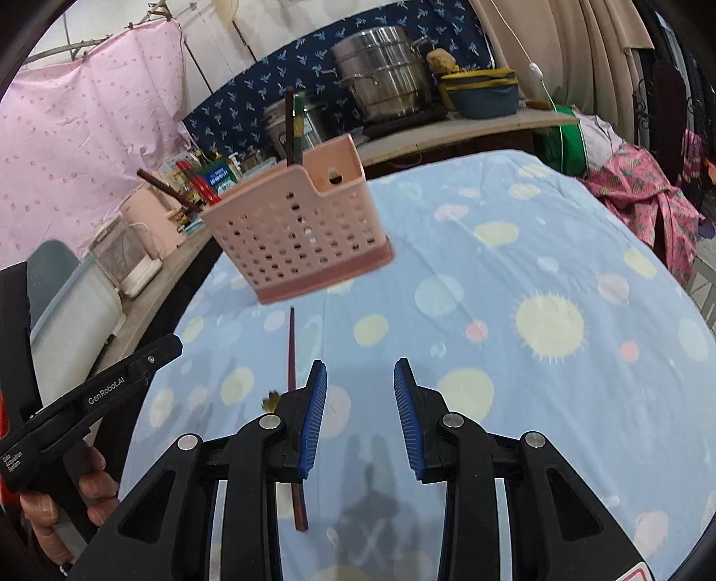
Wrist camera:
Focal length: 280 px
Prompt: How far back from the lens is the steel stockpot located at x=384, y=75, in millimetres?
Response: 612 mm

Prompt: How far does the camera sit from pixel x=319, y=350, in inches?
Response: 10.2 in

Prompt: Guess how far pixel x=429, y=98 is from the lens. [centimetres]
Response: 70.4 cm

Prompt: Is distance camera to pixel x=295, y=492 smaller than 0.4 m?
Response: Yes

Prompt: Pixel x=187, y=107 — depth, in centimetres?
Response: 96.1 cm

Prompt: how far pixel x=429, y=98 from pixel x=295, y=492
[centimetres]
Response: 100.0 cm

